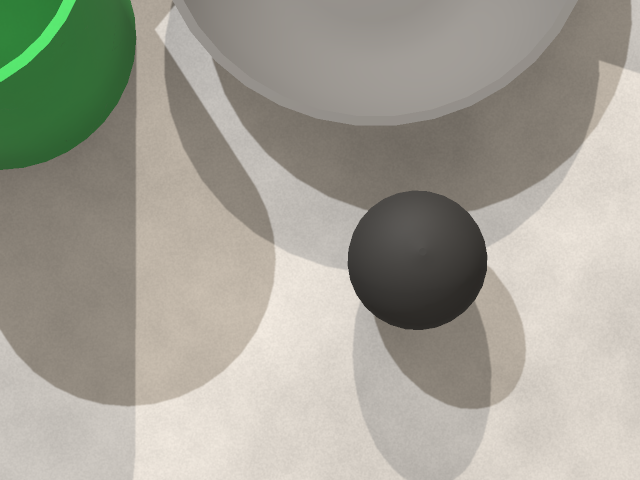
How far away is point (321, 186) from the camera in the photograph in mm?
437

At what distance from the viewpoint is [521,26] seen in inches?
16.74

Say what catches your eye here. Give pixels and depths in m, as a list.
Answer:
- ball (417, 260): 0.391 m

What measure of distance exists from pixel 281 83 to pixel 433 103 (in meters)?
0.048

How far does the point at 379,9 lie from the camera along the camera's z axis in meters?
0.440

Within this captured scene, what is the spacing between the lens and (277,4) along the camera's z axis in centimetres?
44.0

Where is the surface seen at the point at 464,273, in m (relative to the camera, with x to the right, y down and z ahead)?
(0.043, 0.010, 0.395)

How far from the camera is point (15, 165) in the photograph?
43.2 cm

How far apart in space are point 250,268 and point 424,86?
8.1 centimetres

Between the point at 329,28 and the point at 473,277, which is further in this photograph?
the point at 329,28

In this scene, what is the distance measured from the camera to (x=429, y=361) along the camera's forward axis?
43.0 cm

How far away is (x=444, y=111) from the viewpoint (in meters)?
0.409

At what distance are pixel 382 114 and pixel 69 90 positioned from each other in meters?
0.094

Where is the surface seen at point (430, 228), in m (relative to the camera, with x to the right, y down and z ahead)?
(0.032, -0.003, 0.393)

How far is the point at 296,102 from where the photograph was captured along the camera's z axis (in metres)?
0.409

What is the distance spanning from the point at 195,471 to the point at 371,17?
15.8 centimetres

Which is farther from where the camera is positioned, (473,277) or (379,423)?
(379,423)
